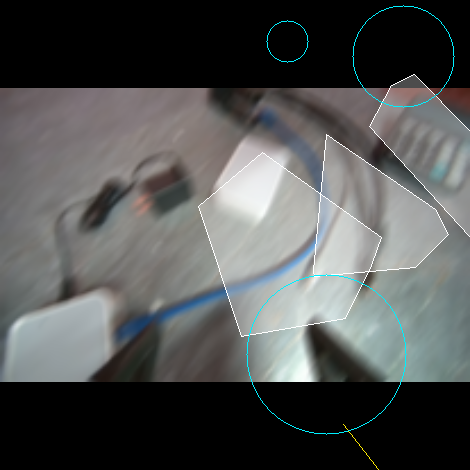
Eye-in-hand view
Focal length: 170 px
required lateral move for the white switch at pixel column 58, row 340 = left
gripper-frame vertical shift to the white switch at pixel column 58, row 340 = down 1.5 inches
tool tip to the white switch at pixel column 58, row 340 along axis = 0.8 inches
